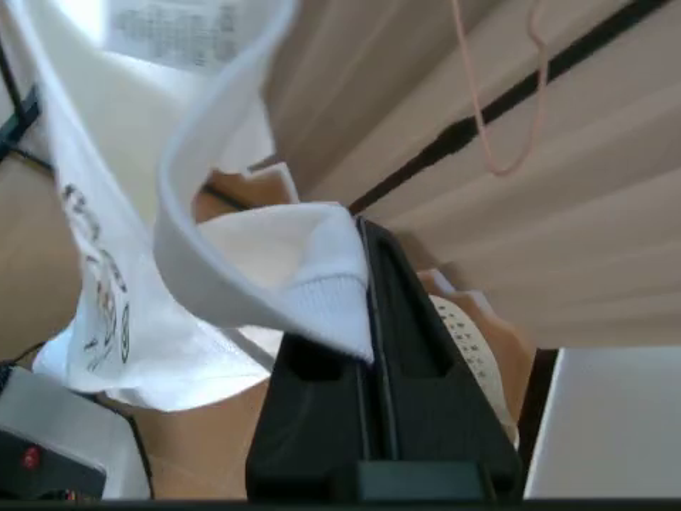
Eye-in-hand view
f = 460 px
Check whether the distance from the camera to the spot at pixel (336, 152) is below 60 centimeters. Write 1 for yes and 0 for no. 0
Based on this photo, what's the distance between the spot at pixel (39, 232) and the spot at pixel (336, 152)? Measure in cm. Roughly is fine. 76 centimeters or so.
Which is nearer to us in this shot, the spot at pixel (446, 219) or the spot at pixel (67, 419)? The spot at pixel (67, 419).
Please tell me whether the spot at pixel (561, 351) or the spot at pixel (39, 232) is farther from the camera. The spot at pixel (561, 351) lies farther out.
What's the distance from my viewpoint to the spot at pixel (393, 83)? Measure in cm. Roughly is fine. I'd estimate 85 centimeters.
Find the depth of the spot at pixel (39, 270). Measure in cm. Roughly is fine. I'd say 108 centimeters.
